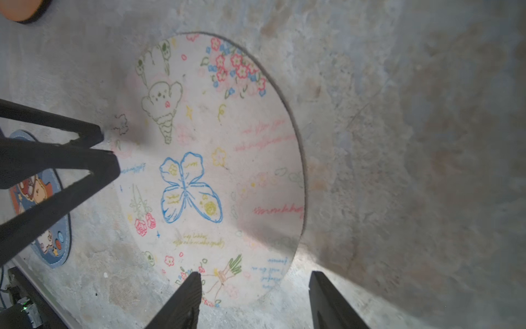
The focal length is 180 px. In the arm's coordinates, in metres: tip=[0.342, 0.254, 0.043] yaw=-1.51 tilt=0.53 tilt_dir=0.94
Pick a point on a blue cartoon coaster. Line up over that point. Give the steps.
Blue cartoon coaster: at (44, 185)
Where the gripper would land: (273, 253)
Gap right in the image ≈ -0.316 m
Gap up in the image ≈ 0.014 m
Image right, in the arm's axes = (cos(yaw), sin(yaw)) = (cos(-1.51), sin(-1.51)) = (0.061, -0.998)
Image up, in the arm's axes = (-sin(yaw), cos(yaw)) = (0.998, 0.061)
Move = gap right · image right + gap up · image up = -0.316 · (0.061, -0.998) + 0.014 · (0.998, 0.061) = (-0.005, 0.316) m
New position = tip + move = (0.342, 0.254) + (-0.005, 0.316) = (0.337, 0.570) m
Distance to move = √((-0.005)² + 0.316²) = 0.316 m
Lined up before moving (within 0.02 m)? 0.316 ≥ 0.02, so no
